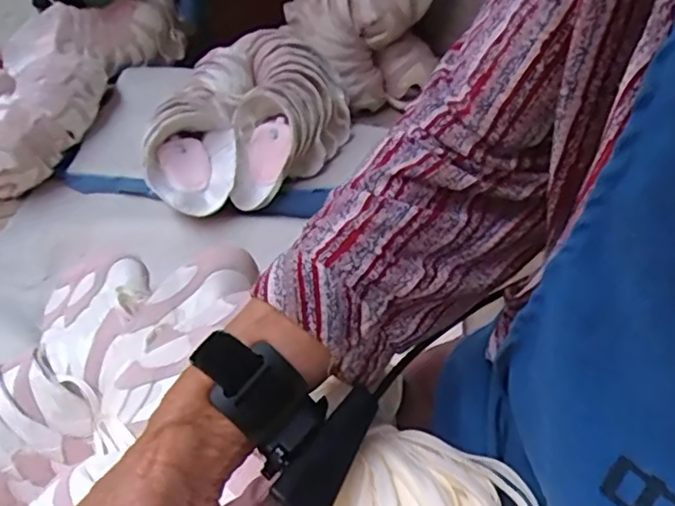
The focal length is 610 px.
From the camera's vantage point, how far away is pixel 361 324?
29.4 centimetres

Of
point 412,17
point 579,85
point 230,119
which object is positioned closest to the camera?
point 579,85

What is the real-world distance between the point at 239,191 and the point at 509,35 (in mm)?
840

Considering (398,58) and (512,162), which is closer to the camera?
(512,162)

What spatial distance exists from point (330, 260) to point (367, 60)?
3.670ft

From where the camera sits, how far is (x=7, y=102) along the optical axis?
1194mm

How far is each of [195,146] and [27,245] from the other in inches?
13.17

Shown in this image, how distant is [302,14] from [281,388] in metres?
1.157

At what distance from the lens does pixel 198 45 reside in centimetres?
161.6

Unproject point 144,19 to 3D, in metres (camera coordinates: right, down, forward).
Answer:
(-0.464, -0.562, 1.464)

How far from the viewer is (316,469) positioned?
0.946 feet

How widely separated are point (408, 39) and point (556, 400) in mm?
1169

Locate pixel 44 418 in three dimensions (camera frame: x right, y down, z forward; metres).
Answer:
(-0.308, 0.174, 0.644)

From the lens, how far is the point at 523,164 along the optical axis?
0.955ft

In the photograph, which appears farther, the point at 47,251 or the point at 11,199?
the point at 11,199

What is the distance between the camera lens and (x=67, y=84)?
1255 mm

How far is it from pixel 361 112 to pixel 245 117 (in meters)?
0.299

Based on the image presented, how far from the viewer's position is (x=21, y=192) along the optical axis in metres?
1.204

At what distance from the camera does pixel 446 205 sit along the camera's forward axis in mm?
309

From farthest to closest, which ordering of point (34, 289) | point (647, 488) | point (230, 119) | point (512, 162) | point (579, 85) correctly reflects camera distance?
1. point (230, 119)
2. point (34, 289)
3. point (512, 162)
4. point (579, 85)
5. point (647, 488)

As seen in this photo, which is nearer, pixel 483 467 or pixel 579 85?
pixel 579 85

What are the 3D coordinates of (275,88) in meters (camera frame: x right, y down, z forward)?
(-0.117, -0.311, 1.150)

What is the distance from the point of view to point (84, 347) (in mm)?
667
